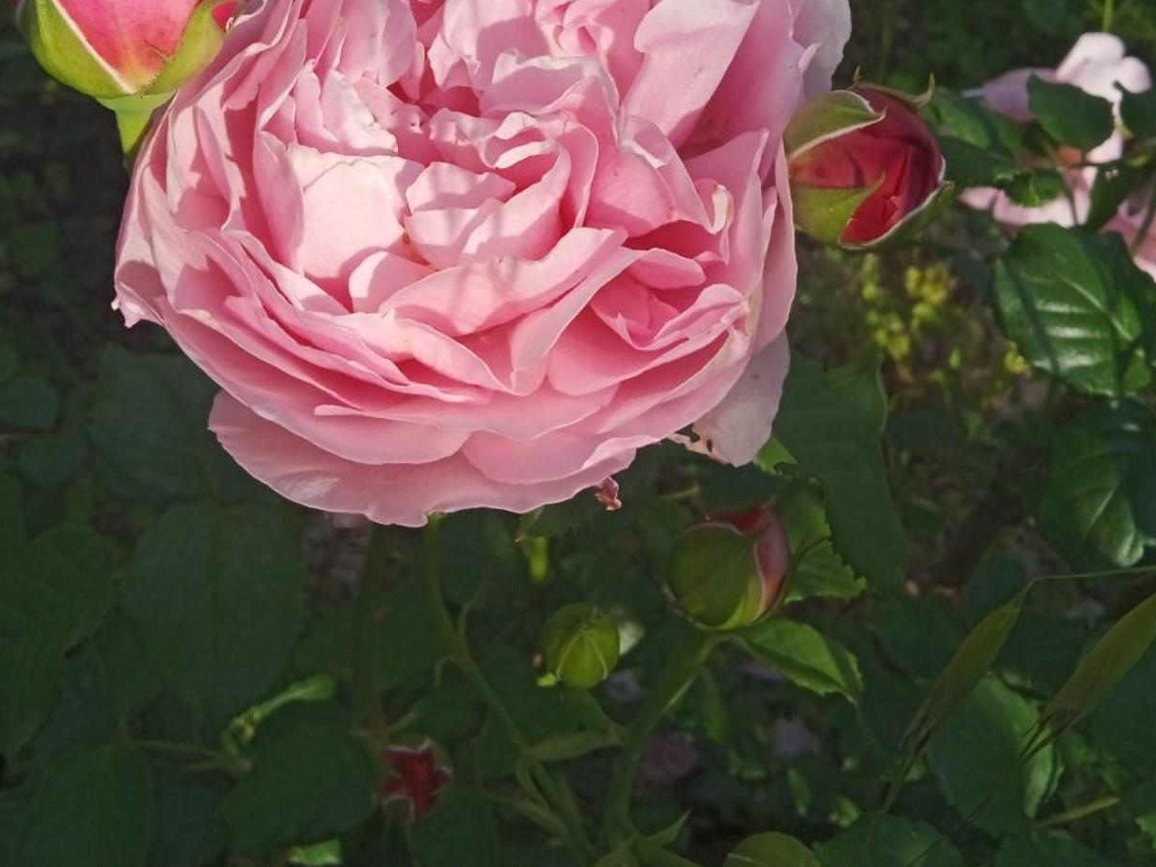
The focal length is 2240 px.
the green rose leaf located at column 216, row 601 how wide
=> 3.2 centimeters.
